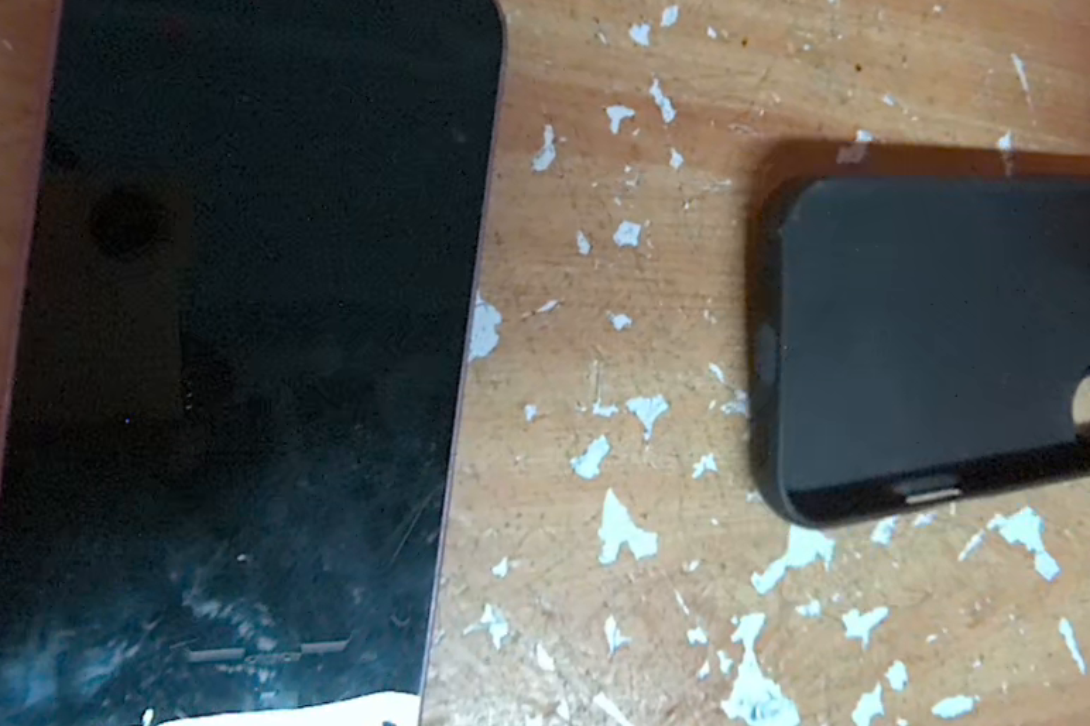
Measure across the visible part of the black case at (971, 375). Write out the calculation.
Real size: about 7.6 cm
Opposite edges: (967, 175), (974, 496)
Apparent size = sqrt((974 - 967)^2 + (496 - 175)^2) = 321 px
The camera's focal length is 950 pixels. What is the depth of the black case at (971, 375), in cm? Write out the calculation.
Depth = focal length * real size / apparent size = 950 * 7.6 / 321 = 22.5 cm
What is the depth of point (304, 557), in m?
0.163
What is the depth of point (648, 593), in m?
0.204
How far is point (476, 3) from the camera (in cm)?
17.2
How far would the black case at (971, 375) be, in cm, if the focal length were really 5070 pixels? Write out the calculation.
Depth = focal length * real size / apparent size = 5070 * 7.6 / 321 = 120.0 cm
